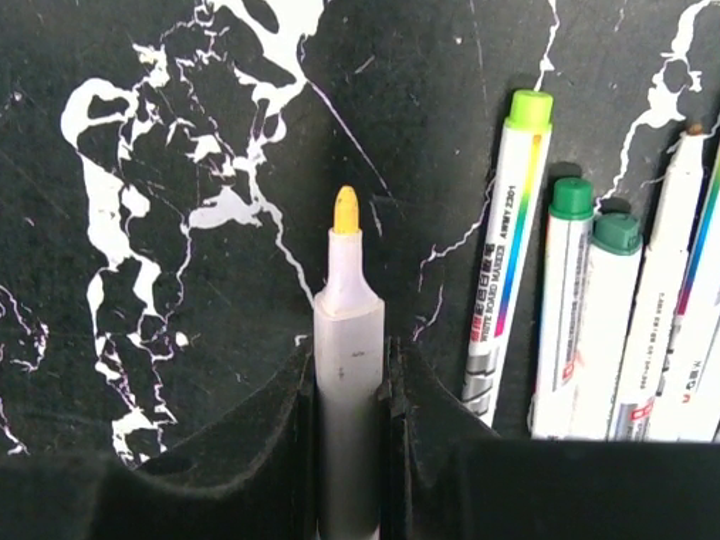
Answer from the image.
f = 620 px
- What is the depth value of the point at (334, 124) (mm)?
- I'd estimate 148 millimeters.
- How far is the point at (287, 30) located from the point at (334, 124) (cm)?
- Roughly 2.3 centimeters in a straight line.
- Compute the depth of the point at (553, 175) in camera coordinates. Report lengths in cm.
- Somewhere near 14.9 centimeters.
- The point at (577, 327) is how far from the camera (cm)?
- It's roughly 16.0 centimeters from the lens.
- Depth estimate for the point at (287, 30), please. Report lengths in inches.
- The depth is 5.5 inches.
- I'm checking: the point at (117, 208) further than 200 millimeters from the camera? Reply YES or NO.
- NO.
